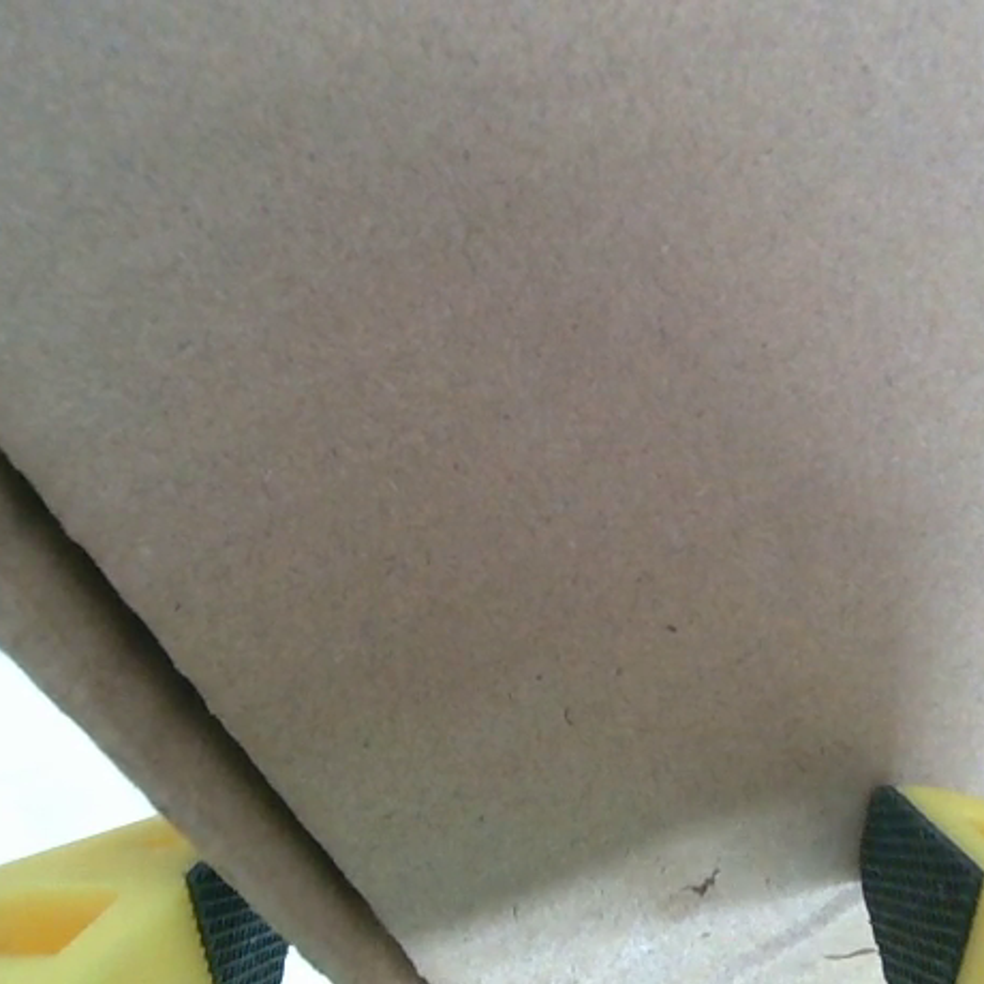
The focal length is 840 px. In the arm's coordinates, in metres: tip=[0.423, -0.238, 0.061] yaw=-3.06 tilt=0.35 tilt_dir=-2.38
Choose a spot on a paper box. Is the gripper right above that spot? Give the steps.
Paper box: at (585, 428)
Where the gripper would land: (579, 834)
Gap right in the picture ≈ -0.004 m
Gap up in the picture ≈ 0.047 m
Picture right, in the arm's axes = (cos(yaw), sin(yaw)) = (cos(-3.06), sin(-3.06)) = (-0.997, -0.082)
Picture up, in the arm's axes = (-sin(yaw), cos(yaw)) = (0.082, -0.997)
Move = gap right · picture right + gap up · picture up = -0.004 · (-0.997, -0.082) + 0.047 · (0.082, -0.997) = (0.008, -0.047) m
Goal = tip + move = (0.423, -0.238) + (0.008, -0.047) = (0.431, -0.285) m
Length of the move = √(0.008² + (-0.047)²) = 0.048 m
Lined up (within 0.02 m)? 0.048 ≥ 0.02, so no
